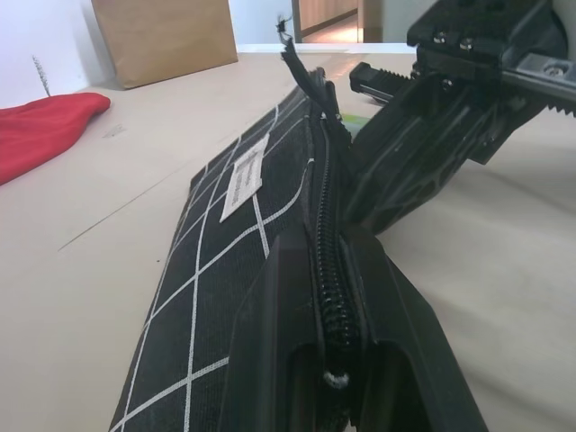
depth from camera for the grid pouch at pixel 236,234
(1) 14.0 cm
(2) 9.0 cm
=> (1)
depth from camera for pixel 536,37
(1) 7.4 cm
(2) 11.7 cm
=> (2)
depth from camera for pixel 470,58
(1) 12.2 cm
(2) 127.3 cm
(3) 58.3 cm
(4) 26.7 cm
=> (1)
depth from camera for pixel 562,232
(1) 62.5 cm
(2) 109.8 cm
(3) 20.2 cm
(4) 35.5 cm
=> (3)
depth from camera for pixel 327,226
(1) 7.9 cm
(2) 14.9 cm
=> (1)
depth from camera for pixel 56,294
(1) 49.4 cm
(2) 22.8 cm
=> (2)
